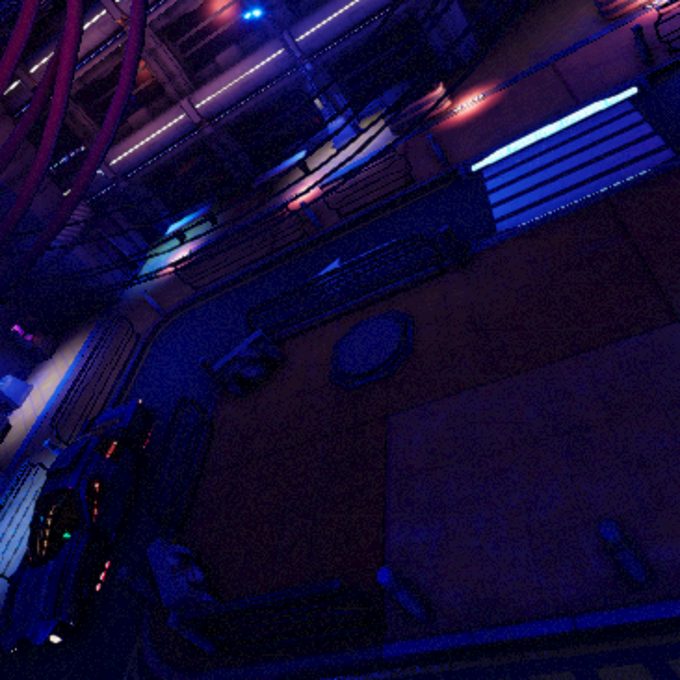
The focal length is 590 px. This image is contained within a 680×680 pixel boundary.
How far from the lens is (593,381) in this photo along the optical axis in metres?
9.40

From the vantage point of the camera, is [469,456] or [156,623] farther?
[156,623]

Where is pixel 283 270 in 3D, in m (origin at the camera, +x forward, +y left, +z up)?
(18.41, 1.81, 2.26)

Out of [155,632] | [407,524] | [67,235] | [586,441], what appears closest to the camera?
[586,441]

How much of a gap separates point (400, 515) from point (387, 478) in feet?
2.52

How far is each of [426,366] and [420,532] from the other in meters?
3.31

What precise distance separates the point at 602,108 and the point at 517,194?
3.27 meters

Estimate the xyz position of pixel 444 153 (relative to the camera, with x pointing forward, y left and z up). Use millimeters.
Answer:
(17413, -3111, 5653)

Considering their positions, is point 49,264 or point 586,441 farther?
point 49,264

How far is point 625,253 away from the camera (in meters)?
10.8

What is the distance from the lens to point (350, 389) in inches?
487

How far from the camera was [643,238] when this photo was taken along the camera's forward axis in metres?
10.8

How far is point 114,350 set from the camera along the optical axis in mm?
21019

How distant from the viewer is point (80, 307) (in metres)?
25.2

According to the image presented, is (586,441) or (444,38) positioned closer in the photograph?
(586,441)

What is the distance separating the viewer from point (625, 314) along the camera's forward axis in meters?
9.91

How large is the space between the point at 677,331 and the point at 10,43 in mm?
9259

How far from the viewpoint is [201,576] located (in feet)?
35.7

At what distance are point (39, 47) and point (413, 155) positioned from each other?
51.3 feet

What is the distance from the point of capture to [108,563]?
13188mm

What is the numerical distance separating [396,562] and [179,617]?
334 centimetres

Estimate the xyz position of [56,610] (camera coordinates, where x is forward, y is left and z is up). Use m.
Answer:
(11.47, 5.29, -4.92)

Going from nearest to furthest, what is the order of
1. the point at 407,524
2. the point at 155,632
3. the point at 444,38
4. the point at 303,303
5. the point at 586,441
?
the point at 586,441 < the point at 407,524 < the point at 155,632 < the point at 303,303 < the point at 444,38
